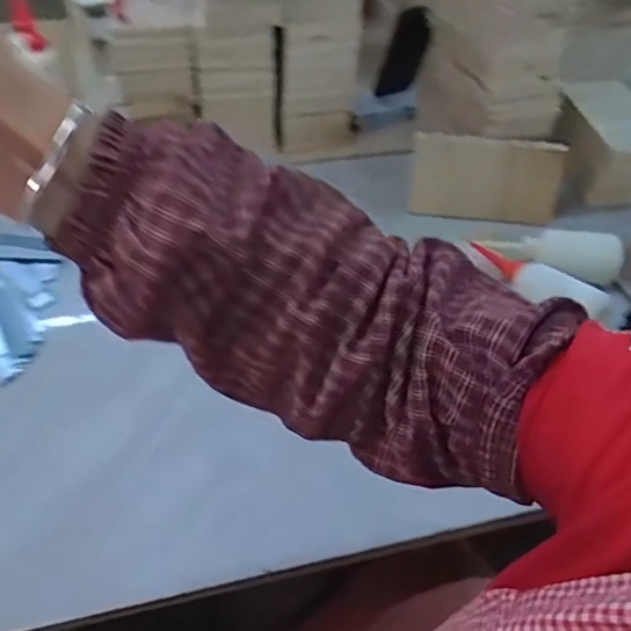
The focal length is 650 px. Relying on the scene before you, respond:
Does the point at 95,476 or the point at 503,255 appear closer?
the point at 95,476

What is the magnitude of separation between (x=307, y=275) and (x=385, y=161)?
2.518ft

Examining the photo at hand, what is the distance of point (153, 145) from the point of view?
25.7 cm

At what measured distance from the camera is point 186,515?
2.012 ft

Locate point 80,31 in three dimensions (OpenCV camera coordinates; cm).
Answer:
(-41.6, -50.2, 114.7)

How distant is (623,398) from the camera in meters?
0.243

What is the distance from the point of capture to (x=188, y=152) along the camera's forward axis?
26.0 cm

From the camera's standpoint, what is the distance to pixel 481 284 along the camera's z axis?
324mm

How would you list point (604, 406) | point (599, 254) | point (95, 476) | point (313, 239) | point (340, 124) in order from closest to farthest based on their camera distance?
point (604, 406) → point (313, 239) → point (95, 476) → point (599, 254) → point (340, 124)

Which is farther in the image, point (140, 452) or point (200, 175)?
point (140, 452)

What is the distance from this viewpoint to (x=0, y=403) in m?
0.635

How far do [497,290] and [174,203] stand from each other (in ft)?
0.545

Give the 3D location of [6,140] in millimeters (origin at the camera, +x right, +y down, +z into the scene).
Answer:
(-114, -64, 239)

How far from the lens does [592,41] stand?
1.097 metres

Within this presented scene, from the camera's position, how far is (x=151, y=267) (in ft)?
0.835

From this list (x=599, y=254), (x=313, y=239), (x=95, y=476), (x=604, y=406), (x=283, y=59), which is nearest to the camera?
(x=604, y=406)

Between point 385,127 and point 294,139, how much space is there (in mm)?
173

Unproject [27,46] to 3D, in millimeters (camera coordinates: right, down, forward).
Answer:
(-438, -408, 986)

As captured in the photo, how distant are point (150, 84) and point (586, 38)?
2.327ft

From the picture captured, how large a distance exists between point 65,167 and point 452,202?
0.738m

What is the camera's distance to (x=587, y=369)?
251mm

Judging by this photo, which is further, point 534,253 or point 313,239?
point 534,253

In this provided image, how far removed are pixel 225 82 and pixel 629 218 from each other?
60.9 cm
